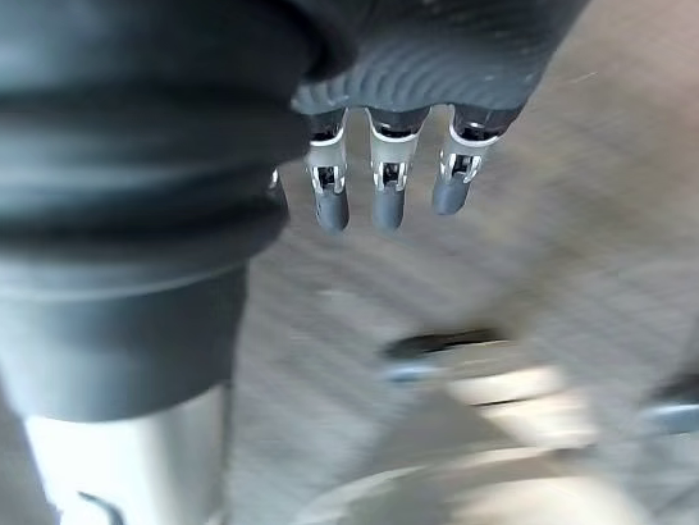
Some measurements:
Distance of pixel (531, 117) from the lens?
~56.8 centimetres.
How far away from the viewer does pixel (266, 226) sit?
~7.0 centimetres.
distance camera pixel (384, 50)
~8.5 centimetres.
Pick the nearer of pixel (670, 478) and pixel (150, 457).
Pixel (150, 457).
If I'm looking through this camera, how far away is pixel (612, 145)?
~55.2 centimetres.
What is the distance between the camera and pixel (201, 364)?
~8.0 centimetres.
